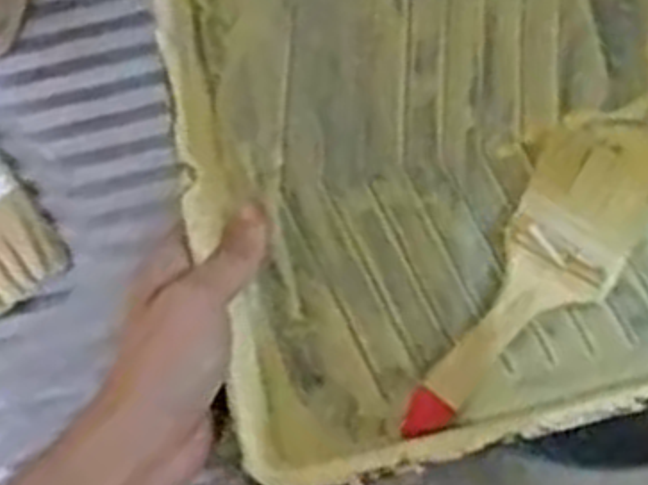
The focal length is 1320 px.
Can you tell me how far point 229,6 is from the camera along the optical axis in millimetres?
658

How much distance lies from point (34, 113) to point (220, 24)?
0.132 meters

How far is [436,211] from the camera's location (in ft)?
2.082

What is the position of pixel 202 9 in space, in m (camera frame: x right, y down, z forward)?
(-0.059, -0.115, 0.655)

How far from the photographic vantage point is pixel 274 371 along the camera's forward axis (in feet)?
2.035

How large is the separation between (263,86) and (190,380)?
15.8 centimetres

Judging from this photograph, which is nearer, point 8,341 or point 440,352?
point 440,352

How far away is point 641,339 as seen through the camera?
62.3cm

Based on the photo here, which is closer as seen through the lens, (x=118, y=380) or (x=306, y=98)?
(x=118, y=380)

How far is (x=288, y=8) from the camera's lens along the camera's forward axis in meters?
0.660

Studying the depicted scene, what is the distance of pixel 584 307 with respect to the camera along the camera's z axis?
24.19 inches

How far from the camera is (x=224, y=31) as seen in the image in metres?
0.657

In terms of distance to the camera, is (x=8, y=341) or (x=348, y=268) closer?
(x=348, y=268)

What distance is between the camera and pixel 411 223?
0.635m

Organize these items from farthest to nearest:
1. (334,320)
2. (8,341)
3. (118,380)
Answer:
(8,341) > (334,320) > (118,380)

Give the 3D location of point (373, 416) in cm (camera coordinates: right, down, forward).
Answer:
(2.3, 8.0, 61.4)

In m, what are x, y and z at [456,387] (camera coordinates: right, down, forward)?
(0.061, 0.067, 0.606)

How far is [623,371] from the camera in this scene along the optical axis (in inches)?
24.26

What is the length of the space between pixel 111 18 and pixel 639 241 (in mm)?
306

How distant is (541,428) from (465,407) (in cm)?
4.1

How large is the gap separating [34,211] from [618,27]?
1.022 feet

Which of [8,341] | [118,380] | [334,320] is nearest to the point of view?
[118,380]
